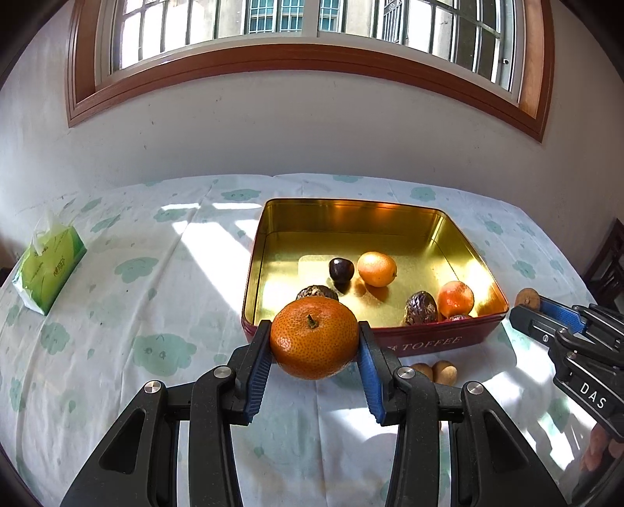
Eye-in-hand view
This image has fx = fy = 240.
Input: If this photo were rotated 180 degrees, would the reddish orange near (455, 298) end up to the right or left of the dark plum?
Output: Left
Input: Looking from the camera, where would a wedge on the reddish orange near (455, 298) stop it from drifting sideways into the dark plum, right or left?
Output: Left
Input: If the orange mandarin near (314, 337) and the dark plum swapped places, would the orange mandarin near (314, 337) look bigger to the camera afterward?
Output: No
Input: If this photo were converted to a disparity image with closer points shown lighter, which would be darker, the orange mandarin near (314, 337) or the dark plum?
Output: The dark plum
